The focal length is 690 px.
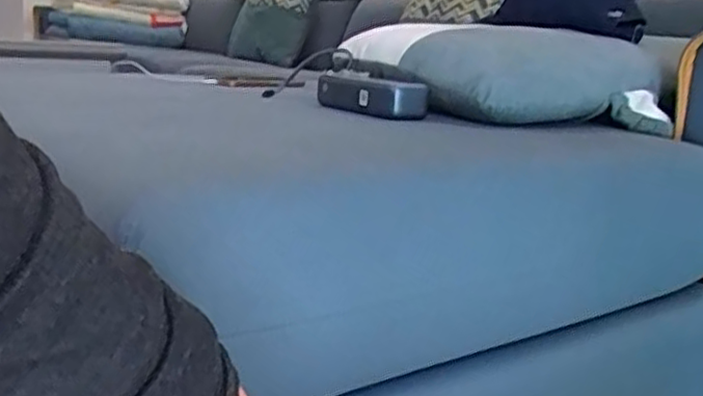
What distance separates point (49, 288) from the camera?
223mm

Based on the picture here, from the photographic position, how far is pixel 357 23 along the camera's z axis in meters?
2.21

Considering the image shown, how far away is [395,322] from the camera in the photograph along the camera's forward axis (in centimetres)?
109.6

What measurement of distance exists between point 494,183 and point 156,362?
63.4 cm

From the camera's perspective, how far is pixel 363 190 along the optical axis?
3.271 feet

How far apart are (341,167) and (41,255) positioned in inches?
30.75

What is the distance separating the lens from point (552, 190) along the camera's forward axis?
81.0cm

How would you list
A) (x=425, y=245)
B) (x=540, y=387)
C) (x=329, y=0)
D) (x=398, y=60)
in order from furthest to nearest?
(x=329, y=0), (x=425, y=245), (x=398, y=60), (x=540, y=387)

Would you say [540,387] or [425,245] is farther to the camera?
[425,245]

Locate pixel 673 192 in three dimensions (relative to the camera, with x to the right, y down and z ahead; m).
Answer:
(0.360, -0.006, 0.778)

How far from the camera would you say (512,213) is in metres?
0.87

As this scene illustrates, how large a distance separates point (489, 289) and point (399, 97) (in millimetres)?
377

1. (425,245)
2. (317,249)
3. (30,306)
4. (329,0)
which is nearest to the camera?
(30,306)

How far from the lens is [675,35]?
1.16 meters

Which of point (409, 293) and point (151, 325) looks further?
point (409, 293)

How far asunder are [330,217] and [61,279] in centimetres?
84.1

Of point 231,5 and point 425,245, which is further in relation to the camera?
point 231,5

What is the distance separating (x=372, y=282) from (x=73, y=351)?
2.783 ft

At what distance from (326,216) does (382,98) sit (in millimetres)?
353

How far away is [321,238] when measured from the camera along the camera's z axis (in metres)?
1.09

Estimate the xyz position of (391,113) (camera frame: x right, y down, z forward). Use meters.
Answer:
(0.044, -0.091, 0.752)

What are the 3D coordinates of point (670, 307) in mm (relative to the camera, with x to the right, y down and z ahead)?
(357, 122, 781)

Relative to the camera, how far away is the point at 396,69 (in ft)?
2.75
